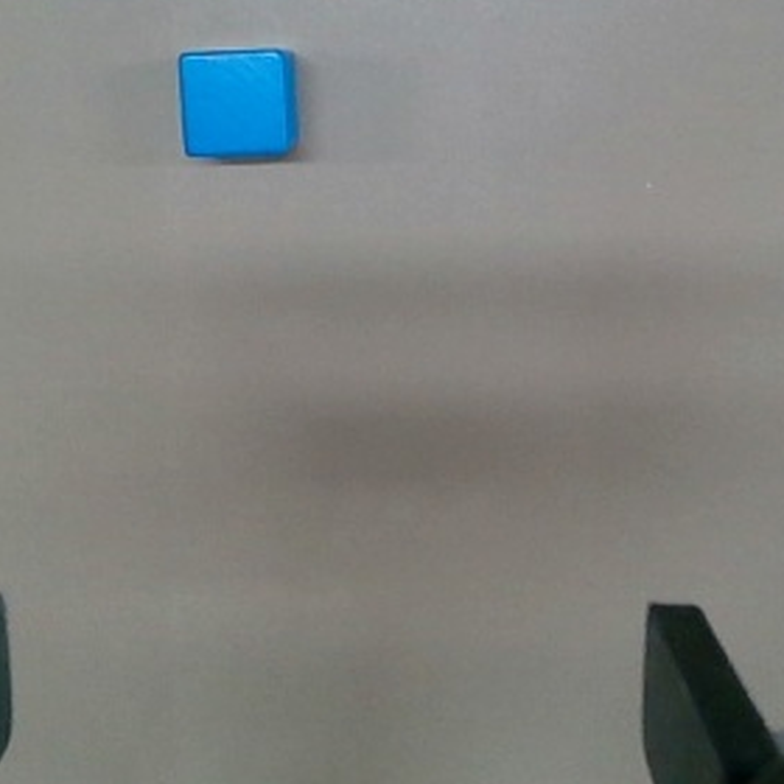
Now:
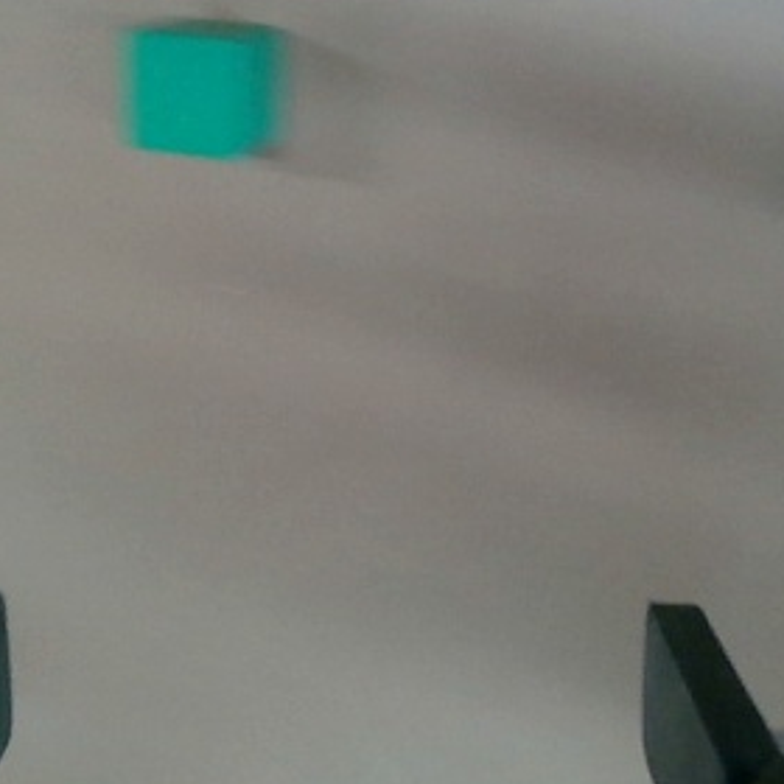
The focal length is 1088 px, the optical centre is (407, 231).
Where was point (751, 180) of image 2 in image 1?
[80, 146]
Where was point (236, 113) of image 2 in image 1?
out of view
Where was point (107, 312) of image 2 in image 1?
out of view
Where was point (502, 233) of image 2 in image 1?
out of view
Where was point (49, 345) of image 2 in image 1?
out of view
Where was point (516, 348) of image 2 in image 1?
out of view
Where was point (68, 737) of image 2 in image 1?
out of view
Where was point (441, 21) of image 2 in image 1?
out of view
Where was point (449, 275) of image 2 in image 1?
out of view
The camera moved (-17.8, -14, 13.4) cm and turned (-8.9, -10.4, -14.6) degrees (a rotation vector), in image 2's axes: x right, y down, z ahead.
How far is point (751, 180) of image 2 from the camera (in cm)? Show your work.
In image 1: (80, 146)
Lens distortion: small
Without the rotation = (80, 146) rotated by (8.9, 10.4, 14.6) degrees = (331, -75)
Shift in x = 331 − 751 = -420 px
Pixels from centre = 331 − 407 = -76 px
Depth = (focal length × move right − pixels from centre × move ahead) / shift = (1088 × (-17.8) − (-76) × 13.4) / (-420) = (-19366.4 − (-1018.4)) / (-420) = -18348 / (-420) = 43.7 cm
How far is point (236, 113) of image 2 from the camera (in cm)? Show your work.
In image 1: out of view, so can't triangulate
Depth ≈ 43.5 cm
